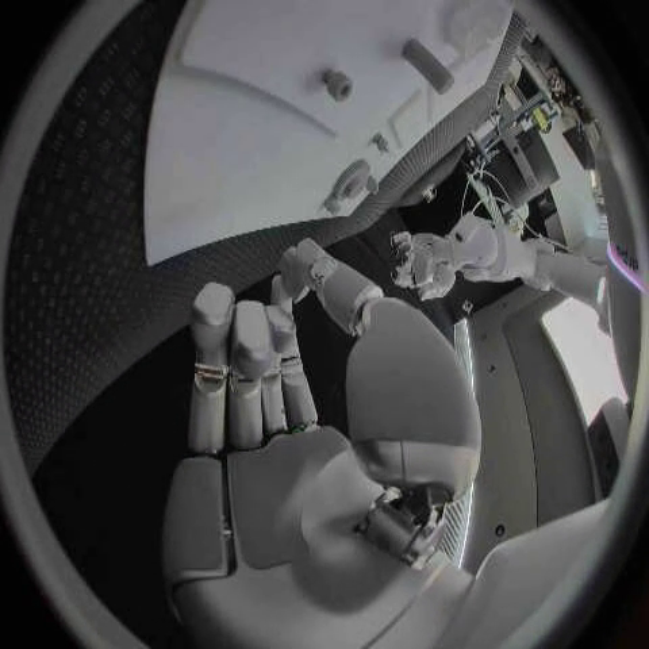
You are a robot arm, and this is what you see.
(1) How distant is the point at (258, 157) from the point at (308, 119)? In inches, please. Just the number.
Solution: 1.7
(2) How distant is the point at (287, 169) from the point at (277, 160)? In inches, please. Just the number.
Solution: 0.7
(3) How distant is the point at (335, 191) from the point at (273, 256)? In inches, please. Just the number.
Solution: 5.3
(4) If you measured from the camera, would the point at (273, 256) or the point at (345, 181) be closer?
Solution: point at (345, 181)
